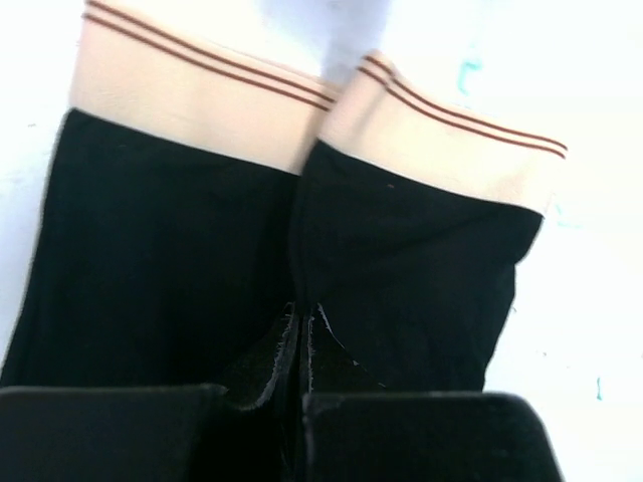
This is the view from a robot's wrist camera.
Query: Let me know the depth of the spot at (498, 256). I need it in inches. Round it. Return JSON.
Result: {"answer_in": 7}
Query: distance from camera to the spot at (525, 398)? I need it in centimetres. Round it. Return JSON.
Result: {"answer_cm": 21}
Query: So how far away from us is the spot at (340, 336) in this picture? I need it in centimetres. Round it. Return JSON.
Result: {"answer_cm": 16}
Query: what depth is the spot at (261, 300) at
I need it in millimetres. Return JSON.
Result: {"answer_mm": 148}
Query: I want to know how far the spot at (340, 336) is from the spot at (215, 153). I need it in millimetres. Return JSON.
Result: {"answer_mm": 85}
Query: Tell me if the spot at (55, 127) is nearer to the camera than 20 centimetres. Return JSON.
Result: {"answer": true}
